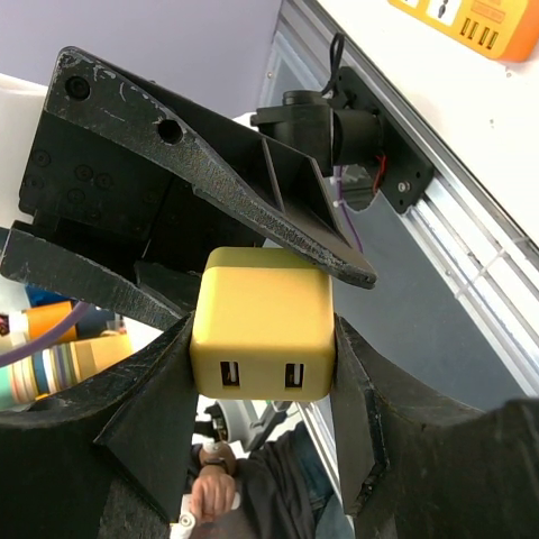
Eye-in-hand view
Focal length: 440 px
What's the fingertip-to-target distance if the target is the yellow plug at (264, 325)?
2.8 centimeters.
